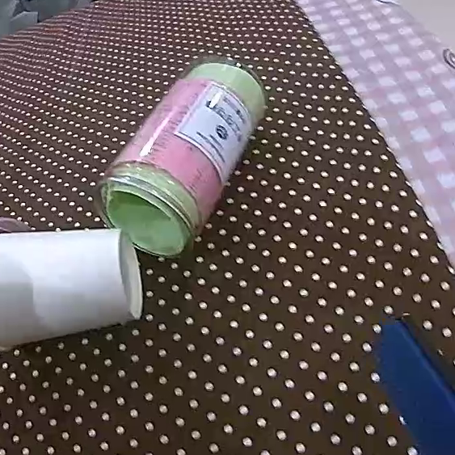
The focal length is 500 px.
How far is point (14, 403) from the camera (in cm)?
26.4
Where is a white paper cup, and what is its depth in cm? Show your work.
Position in the image: (29, 284)
Opposite edges: (42, 232), (63, 335)
Size in the image = √((63 − 42)² + (335 − 232)²) = 105 px
Actual size ≈ 5.9 cm
Distance from the camera = focal length × actual size / size in the image = 500 × 5.9 / 105 = 28.1 cm
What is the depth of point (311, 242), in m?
0.284
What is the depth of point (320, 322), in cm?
24.5
